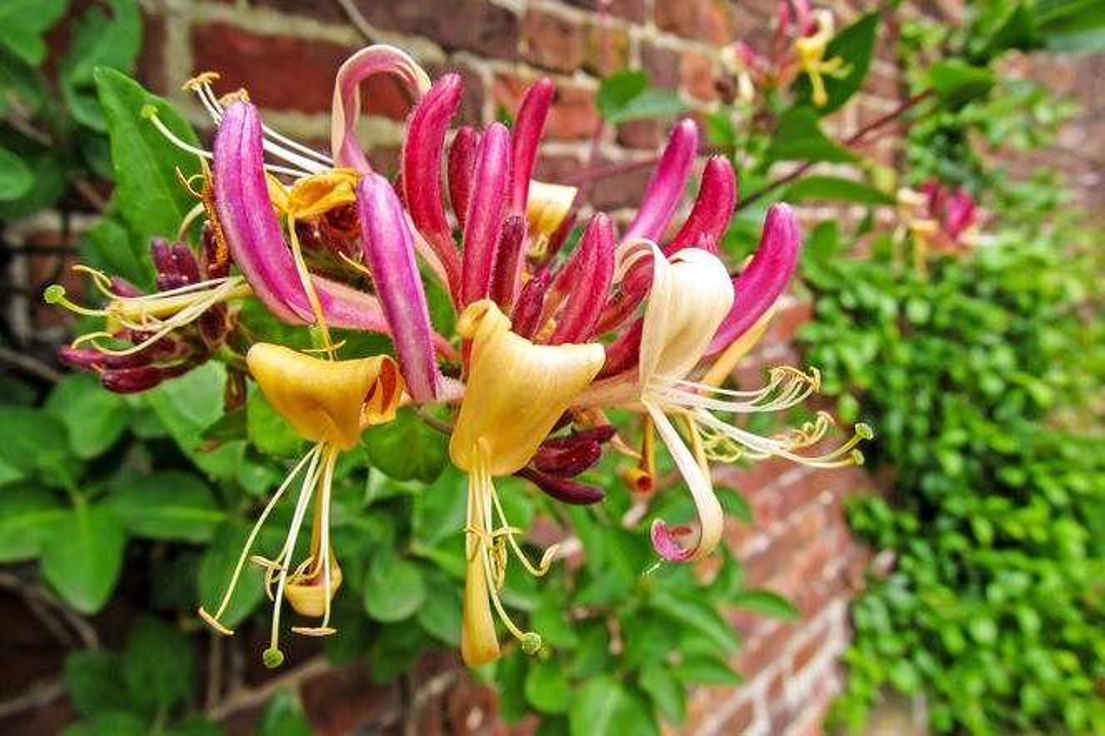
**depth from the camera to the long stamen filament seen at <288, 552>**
148 millimetres

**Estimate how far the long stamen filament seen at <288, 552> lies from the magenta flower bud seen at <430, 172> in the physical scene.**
50 millimetres

